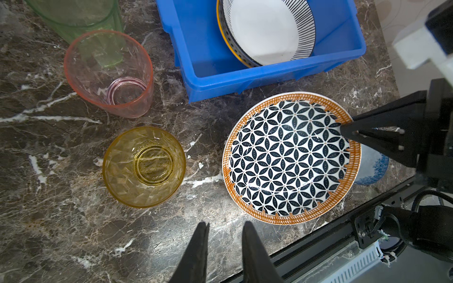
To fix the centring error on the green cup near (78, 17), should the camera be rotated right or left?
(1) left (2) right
1

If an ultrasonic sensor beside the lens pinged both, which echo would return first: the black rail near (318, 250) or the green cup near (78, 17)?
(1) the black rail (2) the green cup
2

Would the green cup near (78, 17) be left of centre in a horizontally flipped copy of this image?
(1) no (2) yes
1

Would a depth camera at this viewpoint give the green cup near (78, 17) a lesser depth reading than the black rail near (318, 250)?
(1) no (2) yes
2

